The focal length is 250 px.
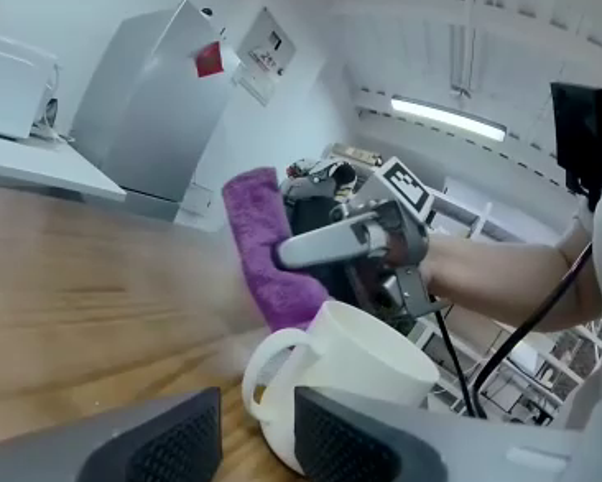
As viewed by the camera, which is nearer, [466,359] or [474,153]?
[466,359]

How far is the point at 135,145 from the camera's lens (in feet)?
3.172

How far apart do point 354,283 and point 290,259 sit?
0.076 m

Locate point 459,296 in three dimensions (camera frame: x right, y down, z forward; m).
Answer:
(0.179, 0.058, 0.259)

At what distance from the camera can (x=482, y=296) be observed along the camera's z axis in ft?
0.800

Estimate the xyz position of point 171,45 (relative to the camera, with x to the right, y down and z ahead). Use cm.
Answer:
(-53.3, -90.3, 87.5)

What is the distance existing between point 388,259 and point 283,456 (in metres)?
0.190

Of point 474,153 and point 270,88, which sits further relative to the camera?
point 474,153

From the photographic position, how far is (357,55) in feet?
9.560

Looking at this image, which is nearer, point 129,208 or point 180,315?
point 180,315

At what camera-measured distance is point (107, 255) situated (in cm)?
25.1

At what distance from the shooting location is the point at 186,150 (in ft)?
4.128

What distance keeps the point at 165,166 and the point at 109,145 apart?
1.132 ft

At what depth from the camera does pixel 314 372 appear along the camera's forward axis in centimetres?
13.3

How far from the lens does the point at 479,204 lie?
11.475 ft

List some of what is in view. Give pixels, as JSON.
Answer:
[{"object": "mug", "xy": [356, 356]}]

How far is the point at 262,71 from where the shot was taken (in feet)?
6.225

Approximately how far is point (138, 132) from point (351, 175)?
113.9 centimetres
